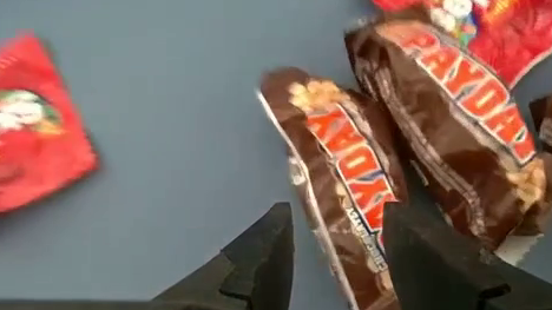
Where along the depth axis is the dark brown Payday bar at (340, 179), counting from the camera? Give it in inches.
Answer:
4.8 in.
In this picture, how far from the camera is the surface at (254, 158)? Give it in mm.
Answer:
151 mm.
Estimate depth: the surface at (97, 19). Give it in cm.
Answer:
18.1 cm.
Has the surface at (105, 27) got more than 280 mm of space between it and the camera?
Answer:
Nope.
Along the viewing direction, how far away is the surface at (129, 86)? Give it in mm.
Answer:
170 mm.
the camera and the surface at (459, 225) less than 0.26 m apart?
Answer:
Yep.
